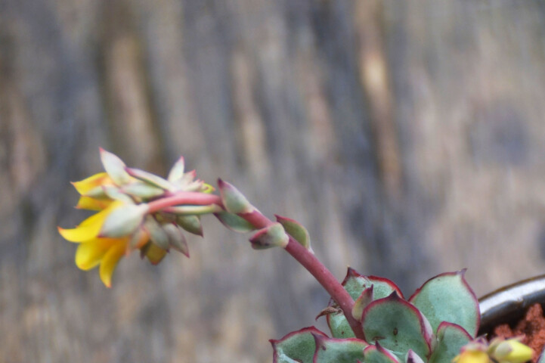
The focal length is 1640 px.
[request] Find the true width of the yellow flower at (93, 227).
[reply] 1.1 cm, roughly.
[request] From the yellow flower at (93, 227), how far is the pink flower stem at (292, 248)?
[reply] I'd say 3.2 cm.
